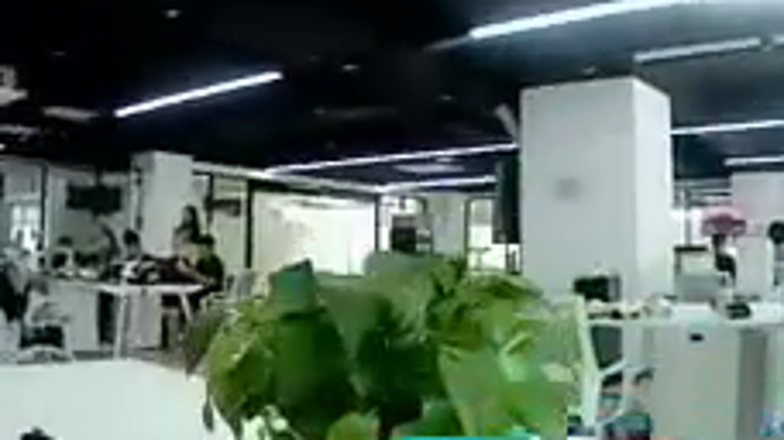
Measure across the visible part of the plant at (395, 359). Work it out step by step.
True size ≈ 35.1 cm
Edges: (209, 400), (572, 322)
Size in pixels = √((572 - 209)² + (400 - 322)²) = 371 px
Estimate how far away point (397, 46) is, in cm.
484.4
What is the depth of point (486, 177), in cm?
547.8
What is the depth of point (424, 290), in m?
0.641
